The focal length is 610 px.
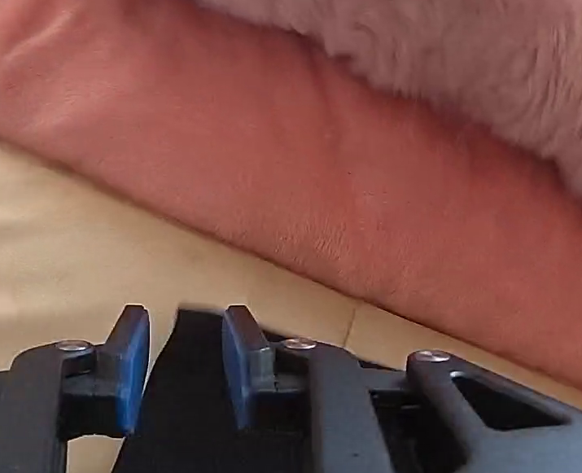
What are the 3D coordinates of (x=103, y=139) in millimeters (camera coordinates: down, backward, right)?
(-44, -265, -85)

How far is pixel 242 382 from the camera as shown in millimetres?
104

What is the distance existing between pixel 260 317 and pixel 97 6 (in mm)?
174

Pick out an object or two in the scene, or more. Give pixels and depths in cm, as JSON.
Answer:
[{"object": "pants", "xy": [182, 397], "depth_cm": 21.0}, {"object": "salmon blanket", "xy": [264, 153], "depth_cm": 27.2}]

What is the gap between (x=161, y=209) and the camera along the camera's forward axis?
0.860 ft

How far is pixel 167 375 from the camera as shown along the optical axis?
214 mm

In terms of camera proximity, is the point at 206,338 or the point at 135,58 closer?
the point at 206,338

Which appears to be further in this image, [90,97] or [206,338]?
[90,97]

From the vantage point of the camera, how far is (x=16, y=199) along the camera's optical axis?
0.788ft

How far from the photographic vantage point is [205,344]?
22.5 centimetres

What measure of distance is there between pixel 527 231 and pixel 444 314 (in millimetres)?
58

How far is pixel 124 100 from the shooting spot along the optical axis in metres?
0.269

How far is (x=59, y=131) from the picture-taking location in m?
0.263

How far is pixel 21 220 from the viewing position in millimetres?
235

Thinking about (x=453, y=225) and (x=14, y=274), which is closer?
(x=14, y=274)

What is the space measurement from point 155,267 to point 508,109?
172mm

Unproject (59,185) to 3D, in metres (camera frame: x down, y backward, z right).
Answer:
(-0.022, -0.251, -0.100)

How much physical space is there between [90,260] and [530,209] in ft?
0.664
